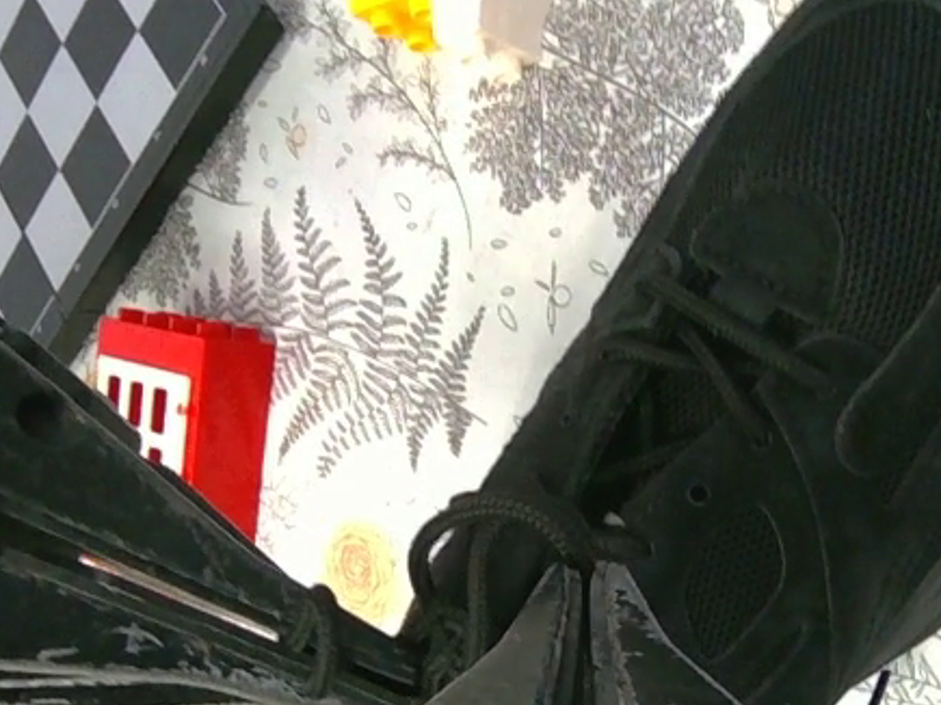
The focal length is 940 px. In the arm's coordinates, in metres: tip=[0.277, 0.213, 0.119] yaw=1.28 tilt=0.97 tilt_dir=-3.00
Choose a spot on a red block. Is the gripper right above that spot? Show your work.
Red block: pixel (184, 366)
Going straight down, the gripper lands at: (680, 556)
Offset right in the picture ≈ -0.217 m
Offset up in the picture ≈ 0.049 m
Picture right, in the arm's axes = (cos(yaw), sin(yaw)) = (cos(1.28), sin(1.28)) = (0.287, 0.958)
Picture up, in the arm's axes = (-sin(yaw), cos(yaw)) = (-0.958, 0.287)
Move = offset right × picture right + offset up × picture up = -0.217 × (0.287, 0.958) + 0.049 × (-0.958, 0.287) = (-0.109, -0.194) m
New position = tip + move = (0.277, 0.213) + (-0.109, -0.194) = (0.168, 0.019) m
Distance to move = √((-0.109)² + (-0.194)²) = 0.223 m
Lined up (within 0.02 m)? 0.223 ≥ 0.02, so no
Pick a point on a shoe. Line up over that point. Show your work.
Shoe: pixel (810, 411)
Going straight down, the gripper lands at: (680, 556)
Offset right in the picture ≈ 0.021 m
Offset up in the picture ≈ 0.027 m
Picture right, in the arm's axes = (cos(yaw), sin(yaw)) = (cos(1.28), sin(1.28)) = (0.287, 0.958)
Picture up, in the arm's axes = (-sin(yaw), cos(yaw)) = (-0.958, 0.287)
Move = offset right × picture right + offset up × picture up = 0.021 × (0.287, 0.958) + 0.027 × (-0.958, 0.287) = (-0.020, 0.028) m
New position = tip + move = (0.277, 0.213) + (-0.020, 0.028) = (0.257, 0.241) m
Distance to move = √((-0.020)² + 0.028²) = 0.034 m
Lined up before moving (within 0.02 m)? 0.034 ≥ 0.02, so no
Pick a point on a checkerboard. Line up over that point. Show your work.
Checkerboard: pixel (33, 59)
Going straight down, the gripper lands at: (680, 556)
Offset right in the picture ≈ -0.329 m
Offset up in the picture ≈ 0.183 m
Picture right, in the arm's axes = (cos(yaw), sin(yaw)) = (cos(1.28), sin(1.28)) = (0.287, 0.958)
Picture up, in the arm's axes = (-sin(yaw), cos(yaw)) = (-0.958, 0.287)
Move = offset right × picture right + offset up × picture up = -0.329 × (0.287, 0.958) + 0.183 × (-0.958, 0.287) = (-0.270, -0.263) m
New position = tip + move = (0.277, 0.213) + (-0.270, -0.263) = (0.007, -0.050) m
Distance to move = √((-0.270)² + (-0.263)²) = 0.377 m
Lined up before moving (within 0.02 m)? 0.377 ≥ 0.02, so no
